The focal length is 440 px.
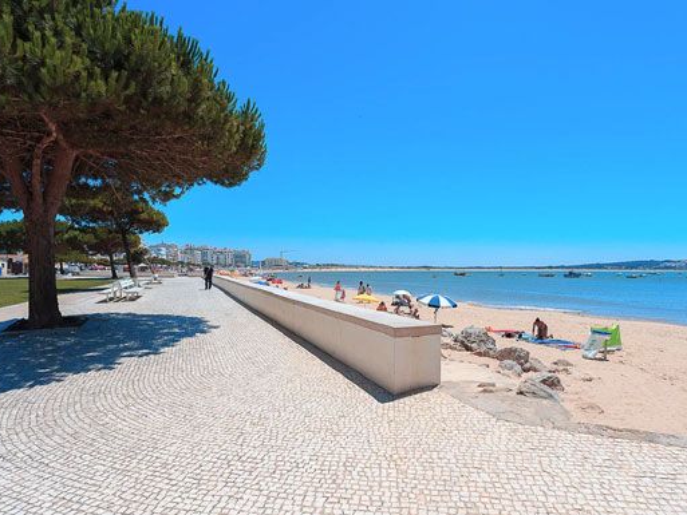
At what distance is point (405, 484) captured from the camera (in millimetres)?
3109

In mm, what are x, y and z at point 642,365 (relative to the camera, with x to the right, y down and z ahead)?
(8009, 2911, 11381)

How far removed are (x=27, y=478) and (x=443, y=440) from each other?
10.8 feet

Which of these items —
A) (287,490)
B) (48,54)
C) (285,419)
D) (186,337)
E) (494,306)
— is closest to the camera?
(287,490)

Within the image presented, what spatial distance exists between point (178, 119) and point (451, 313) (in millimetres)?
19499

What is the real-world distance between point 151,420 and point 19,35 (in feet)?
20.7

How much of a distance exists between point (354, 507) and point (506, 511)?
976 millimetres

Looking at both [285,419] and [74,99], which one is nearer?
[285,419]

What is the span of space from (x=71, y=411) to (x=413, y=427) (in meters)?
3.66

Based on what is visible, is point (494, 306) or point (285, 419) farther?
point (494, 306)

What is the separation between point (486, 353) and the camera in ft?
33.8

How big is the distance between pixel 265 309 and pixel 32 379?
7.31 meters

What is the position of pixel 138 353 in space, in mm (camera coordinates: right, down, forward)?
(-3600, 1701, 7826)

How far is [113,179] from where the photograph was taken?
508 inches

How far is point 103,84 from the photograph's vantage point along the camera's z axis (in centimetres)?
636

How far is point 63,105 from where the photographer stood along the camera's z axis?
666cm

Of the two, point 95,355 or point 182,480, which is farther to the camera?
point 95,355

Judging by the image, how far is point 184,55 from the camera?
8.24 meters

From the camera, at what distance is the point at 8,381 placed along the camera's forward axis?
5991 millimetres

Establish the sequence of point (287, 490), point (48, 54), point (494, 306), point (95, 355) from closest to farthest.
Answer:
point (287, 490) < point (48, 54) < point (95, 355) < point (494, 306)

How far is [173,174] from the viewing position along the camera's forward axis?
1040 cm

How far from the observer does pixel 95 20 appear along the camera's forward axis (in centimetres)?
706

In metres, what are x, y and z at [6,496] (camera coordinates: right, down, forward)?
(-2.31, 1.65, 3.08)
